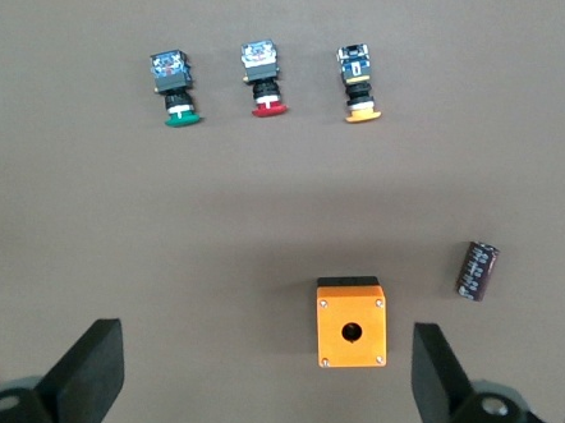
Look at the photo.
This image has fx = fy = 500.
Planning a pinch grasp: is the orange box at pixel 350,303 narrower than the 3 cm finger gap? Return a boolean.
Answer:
false
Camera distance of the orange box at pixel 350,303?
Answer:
520 mm
